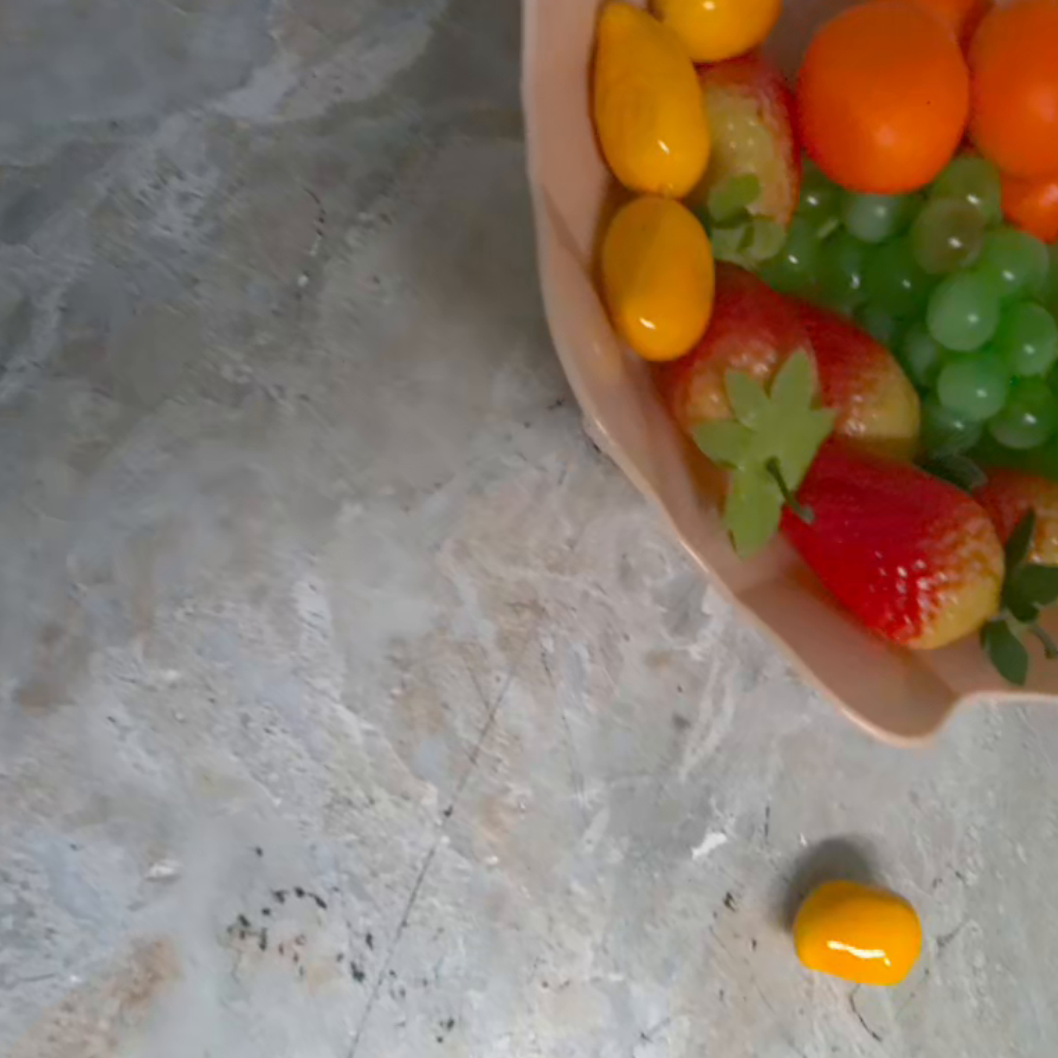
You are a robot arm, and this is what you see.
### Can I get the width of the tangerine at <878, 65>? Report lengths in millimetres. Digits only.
41

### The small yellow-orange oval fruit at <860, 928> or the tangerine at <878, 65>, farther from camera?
small yellow-orange oval fruit

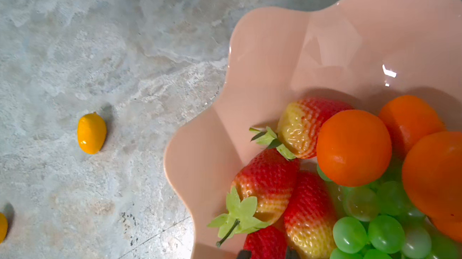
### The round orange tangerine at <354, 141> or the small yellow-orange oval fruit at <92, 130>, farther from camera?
small yellow-orange oval fruit

